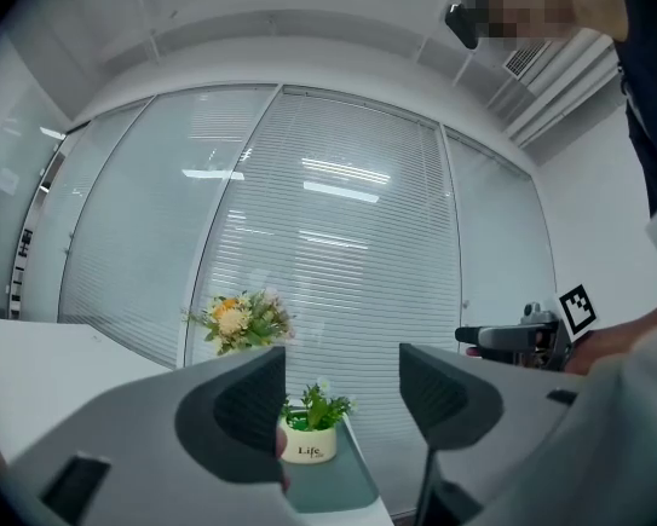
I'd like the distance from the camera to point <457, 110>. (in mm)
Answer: About 937 mm.
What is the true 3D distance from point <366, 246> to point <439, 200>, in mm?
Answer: About 461 mm.
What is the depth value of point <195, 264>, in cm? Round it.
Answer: About 60 cm.
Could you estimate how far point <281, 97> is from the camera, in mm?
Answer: About 834 mm.
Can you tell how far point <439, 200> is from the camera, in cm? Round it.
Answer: About 75 cm.
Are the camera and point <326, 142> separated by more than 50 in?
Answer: No.
